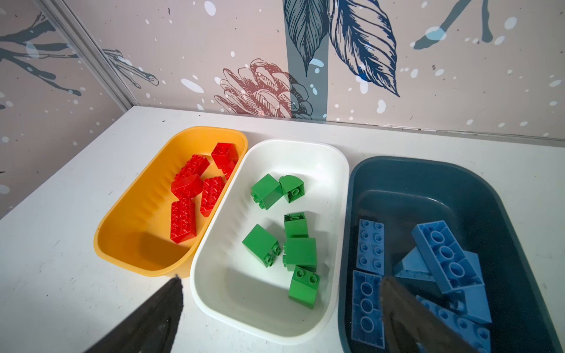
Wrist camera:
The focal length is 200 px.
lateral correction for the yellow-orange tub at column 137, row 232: Left
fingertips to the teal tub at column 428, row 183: 28.7 centimetres
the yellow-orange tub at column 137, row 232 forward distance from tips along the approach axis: 19.3 centimetres
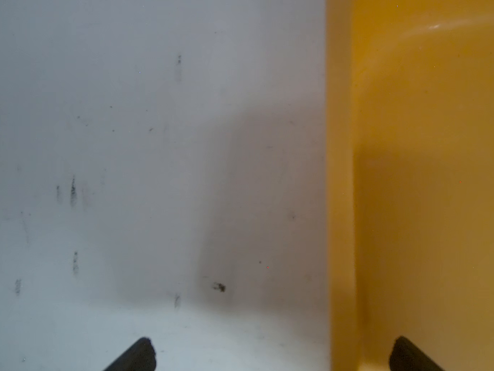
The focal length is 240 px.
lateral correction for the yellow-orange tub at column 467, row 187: Right
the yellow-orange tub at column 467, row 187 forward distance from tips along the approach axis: 3.6 centimetres
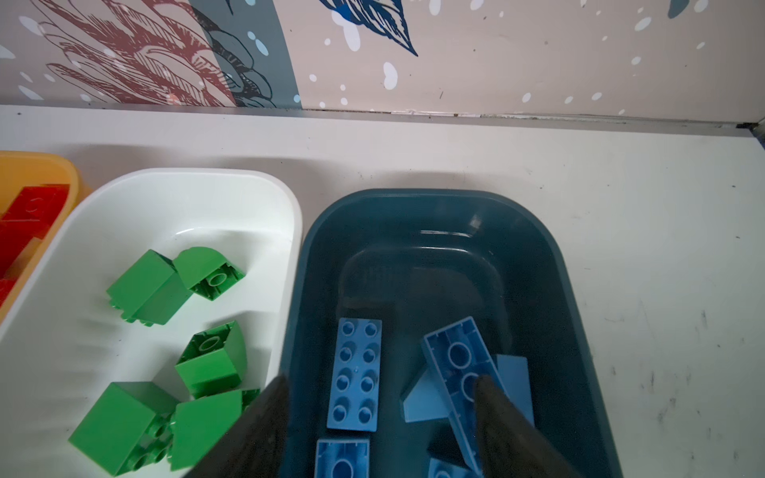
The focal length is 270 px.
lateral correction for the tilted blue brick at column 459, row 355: Right
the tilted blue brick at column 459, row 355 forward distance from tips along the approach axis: 4.6 centimetres
